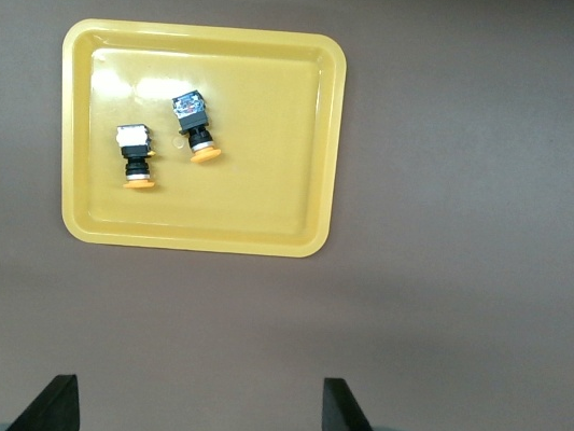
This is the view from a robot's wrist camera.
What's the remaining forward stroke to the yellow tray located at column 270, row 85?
0.377 m
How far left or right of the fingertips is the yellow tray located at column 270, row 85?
0.062 m right
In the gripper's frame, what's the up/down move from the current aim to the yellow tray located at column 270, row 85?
0.203 m up
